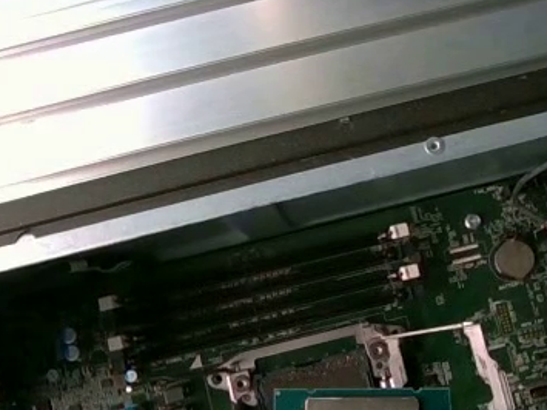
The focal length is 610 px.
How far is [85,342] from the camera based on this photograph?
319 millimetres

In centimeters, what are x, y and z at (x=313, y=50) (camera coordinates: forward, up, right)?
(33.0, 8.2, 2.2)

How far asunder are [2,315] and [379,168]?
24.2cm

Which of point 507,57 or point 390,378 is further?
point 507,57

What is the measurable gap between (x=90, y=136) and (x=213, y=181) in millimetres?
188

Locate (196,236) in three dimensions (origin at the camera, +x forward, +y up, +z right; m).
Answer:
(0.300, -0.016, -0.037)

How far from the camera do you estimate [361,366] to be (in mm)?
299

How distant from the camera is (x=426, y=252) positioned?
1.009 feet

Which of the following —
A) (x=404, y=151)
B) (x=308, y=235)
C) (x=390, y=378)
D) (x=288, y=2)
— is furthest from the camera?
(x=288, y=2)

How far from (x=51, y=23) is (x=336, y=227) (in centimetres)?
19.2

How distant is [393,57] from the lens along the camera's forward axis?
0.324m

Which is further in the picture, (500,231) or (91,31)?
(91,31)

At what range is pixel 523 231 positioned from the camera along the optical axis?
30.3 cm

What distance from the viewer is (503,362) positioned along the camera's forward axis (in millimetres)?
295

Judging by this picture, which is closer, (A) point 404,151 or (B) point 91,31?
(A) point 404,151

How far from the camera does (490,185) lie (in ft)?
1.014

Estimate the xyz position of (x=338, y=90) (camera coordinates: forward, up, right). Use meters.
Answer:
(0.326, 0.061, 0.035)

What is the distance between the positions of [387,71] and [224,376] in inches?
7.10

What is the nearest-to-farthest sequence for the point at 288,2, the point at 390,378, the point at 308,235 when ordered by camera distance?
the point at 390,378
the point at 308,235
the point at 288,2

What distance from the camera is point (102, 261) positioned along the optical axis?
294mm

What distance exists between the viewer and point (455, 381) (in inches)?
11.66

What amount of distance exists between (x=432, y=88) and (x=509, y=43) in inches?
1.87

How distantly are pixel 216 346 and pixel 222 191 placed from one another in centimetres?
16.3
